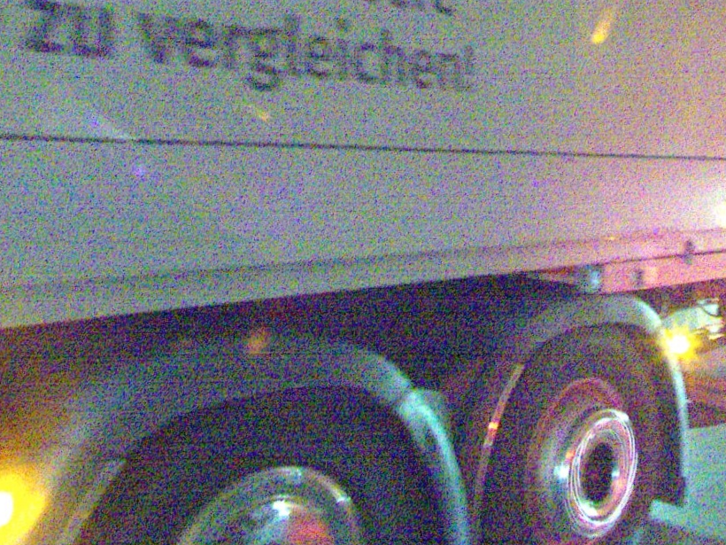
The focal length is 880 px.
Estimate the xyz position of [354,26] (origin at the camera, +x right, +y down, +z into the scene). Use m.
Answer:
(-0.02, -0.59, 2.12)

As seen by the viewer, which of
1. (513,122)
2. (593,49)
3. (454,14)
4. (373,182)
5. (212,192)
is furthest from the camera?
(593,49)

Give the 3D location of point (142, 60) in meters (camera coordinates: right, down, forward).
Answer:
(-0.49, -0.46, 1.93)

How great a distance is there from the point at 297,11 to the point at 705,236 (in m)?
2.10

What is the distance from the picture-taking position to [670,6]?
2.99 metres

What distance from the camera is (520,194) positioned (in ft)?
8.40

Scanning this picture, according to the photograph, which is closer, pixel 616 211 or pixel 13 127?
pixel 13 127

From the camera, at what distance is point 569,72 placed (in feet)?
8.72

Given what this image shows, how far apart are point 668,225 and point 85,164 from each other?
7.07 feet

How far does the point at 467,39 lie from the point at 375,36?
1.10 feet

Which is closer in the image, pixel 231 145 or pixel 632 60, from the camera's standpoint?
pixel 231 145

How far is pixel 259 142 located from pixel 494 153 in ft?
2.81

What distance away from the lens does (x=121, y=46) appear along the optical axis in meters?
1.70

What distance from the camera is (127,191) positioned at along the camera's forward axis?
166cm

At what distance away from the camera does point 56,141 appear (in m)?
1.57

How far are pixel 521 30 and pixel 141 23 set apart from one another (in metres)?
1.18

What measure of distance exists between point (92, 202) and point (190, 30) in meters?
0.59

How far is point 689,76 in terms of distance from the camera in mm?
3089

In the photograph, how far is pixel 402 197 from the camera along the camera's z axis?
2.25 metres

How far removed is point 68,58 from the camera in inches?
63.5

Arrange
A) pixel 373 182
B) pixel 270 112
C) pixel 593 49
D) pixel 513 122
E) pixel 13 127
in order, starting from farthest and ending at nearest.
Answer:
1. pixel 593 49
2. pixel 513 122
3. pixel 373 182
4. pixel 270 112
5. pixel 13 127

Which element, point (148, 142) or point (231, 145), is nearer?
point (148, 142)

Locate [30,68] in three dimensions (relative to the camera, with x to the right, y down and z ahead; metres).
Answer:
(-0.59, -0.35, 1.53)
